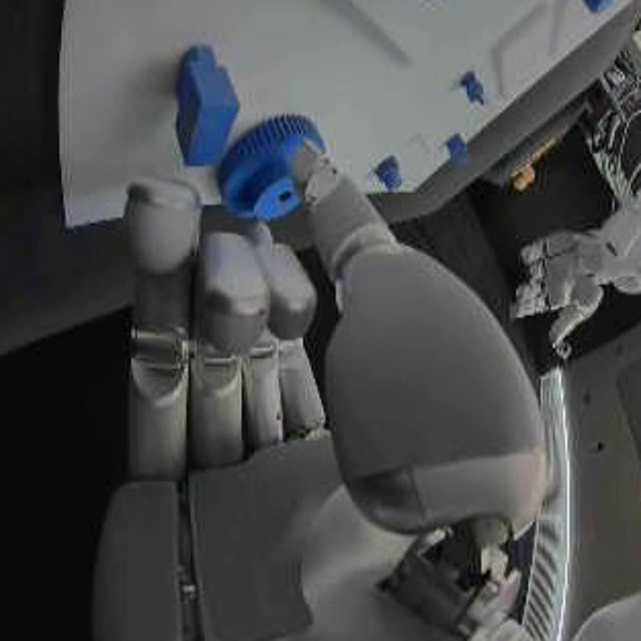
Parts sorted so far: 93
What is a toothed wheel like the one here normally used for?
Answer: It is normally used to pass turning motion from one part of a machine to another.
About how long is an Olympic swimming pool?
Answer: An Olympic swimming pool is 50 metres long.
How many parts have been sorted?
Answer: So far, 93 parts have been sorted.
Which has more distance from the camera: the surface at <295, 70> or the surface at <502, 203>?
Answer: the surface at <502, 203>
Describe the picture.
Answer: A grey robotic hand reaches toward a blue toothed wheel on a pale surface with other blue parts, and another robotic hand is visible at the right.
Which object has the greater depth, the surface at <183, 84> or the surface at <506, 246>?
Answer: the surface at <506, 246>
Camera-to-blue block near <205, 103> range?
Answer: 5.9 centimetres
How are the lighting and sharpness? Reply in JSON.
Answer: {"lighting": "dim", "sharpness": "slightly soft"}
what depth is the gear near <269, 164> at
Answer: 12.1 centimetres
